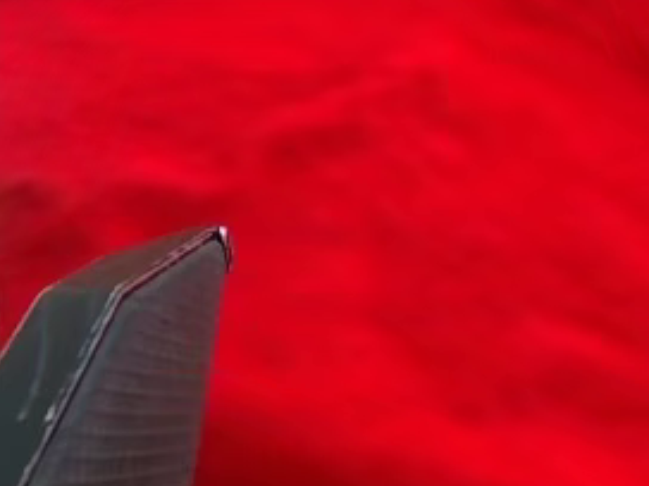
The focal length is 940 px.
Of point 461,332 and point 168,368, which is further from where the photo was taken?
point 461,332

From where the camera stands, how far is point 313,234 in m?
0.167

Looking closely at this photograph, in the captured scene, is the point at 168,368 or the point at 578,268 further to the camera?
the point at 578,268

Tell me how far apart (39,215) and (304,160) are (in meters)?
0.047

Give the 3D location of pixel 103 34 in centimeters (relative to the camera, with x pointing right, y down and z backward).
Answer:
(-4.4, -4.2, -19.3)

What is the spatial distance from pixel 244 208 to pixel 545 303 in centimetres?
5.5

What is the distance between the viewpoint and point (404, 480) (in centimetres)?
14.6

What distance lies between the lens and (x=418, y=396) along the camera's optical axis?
15.3 centimetres

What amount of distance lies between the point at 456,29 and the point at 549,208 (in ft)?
0.152

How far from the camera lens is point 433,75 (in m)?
0.187

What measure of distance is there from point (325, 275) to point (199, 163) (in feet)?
0.108

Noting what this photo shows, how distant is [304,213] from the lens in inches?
6.67

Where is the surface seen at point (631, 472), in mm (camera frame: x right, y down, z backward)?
(48, 37, -147)

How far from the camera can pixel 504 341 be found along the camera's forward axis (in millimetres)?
158

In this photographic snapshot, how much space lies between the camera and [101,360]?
7.1cm

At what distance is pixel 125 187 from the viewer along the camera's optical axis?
17.4 cm

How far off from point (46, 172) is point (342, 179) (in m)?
0.054

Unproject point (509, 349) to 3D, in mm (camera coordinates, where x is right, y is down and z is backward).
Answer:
(31, 18, -157)

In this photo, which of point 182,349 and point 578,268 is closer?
point 182,349

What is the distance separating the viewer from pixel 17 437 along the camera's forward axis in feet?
0.212
